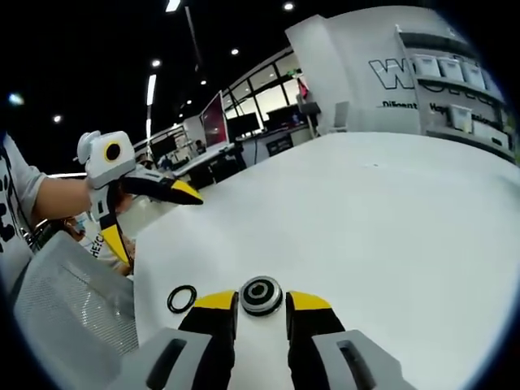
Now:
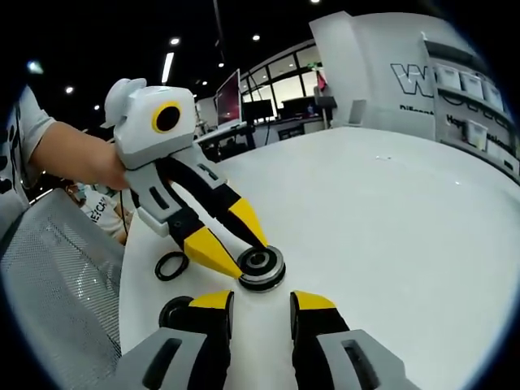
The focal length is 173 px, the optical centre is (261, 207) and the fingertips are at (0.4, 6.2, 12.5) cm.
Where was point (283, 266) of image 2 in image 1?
[281, 292]
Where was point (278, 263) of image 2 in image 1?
[276, 292]
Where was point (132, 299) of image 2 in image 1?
[148, 331]
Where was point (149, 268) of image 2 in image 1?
[161, 302]
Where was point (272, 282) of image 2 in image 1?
[272, 308]
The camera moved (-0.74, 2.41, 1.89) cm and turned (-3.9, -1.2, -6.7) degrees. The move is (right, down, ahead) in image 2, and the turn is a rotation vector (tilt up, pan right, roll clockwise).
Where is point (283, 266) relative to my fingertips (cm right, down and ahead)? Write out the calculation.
Same point in image 1: (281, 292)
Lens distortion: too large to triangulate
Depth by eye ~ 13.9 cm
Right of the camera ~ 1.9 cm
Down from the camera ~ 5.0 cm
Offset = (right, down, depth) - fingertips = (1.9, 5.0, 13.9) - (0.4, 6.2, 12.5) = (1.5, -1.2, 1.4) cm
If I closed now, would that point be between the fingertips? maybe
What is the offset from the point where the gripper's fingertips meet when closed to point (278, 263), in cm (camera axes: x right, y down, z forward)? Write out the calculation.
Same point in image 1: (276, 292)
Lens distortion: too large to triangulate
Depth by eye ~ 13.4 cm
Right of the camera ~ 1.4 cm
Down from the camera ~ 4.5 cm
Offset = (right, down, depth) - fingertips = (1.4, 4.5, 13.4) - (0.4, 6.2, 12.5) = (1.0, -1.7, 0.9) cm
If I closed now, would that point be between the fingertips? maybe
